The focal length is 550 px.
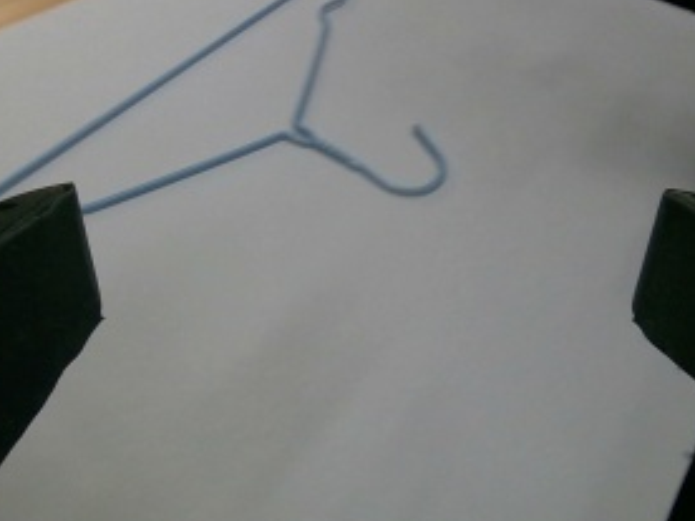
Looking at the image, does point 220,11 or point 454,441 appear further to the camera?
point 220,11

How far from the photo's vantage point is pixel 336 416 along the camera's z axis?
0.785 ft

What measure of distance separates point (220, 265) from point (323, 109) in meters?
0.143

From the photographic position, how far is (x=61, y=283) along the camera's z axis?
0.248ft

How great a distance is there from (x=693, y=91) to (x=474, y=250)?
25.3 centimetres

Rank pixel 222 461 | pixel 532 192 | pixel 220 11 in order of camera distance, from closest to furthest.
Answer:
pixel 222 461 → pixel 532 192 → pixel 220 11

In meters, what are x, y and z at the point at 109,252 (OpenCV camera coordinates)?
(-0.124, -0.004, 0.281)

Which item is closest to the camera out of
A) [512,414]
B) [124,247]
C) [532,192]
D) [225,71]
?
[512,414]

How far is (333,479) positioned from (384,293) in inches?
3.80

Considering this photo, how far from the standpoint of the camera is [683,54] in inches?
17.57

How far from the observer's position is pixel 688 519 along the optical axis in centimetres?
22.5

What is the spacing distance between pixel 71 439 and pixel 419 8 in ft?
1.339

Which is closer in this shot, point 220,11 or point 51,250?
point 51,250

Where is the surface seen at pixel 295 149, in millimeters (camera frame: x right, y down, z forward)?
(-32, -69, 341)

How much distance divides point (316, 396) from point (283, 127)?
0.605ft

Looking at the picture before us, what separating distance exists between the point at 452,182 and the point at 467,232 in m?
0.040

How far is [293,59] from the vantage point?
0.399 m

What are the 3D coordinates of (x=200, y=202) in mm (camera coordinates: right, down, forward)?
(-84, -33, 308)

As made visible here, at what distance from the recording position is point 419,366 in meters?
0.258

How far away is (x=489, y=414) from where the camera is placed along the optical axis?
0.809 ft

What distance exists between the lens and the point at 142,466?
0.219 meters

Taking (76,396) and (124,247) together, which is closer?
(76,396)

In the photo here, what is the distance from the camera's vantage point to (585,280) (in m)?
0.298
